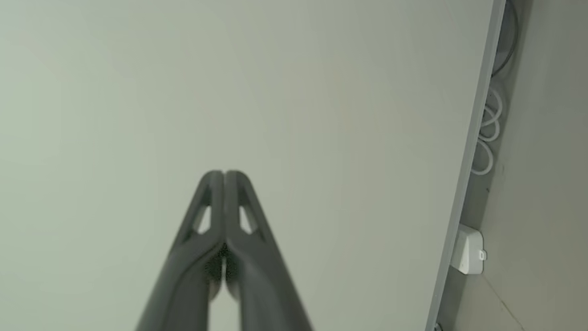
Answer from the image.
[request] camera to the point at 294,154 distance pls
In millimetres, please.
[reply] Its depth is about 711mm.
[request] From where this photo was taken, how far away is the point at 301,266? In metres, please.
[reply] Close to 0.827m.
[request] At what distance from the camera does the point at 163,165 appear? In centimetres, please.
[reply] It's about 67.5cm away.
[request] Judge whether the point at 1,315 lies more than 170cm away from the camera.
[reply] no
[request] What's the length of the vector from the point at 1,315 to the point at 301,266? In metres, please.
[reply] That's roughly 0.662m.
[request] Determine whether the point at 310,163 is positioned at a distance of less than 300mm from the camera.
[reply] no
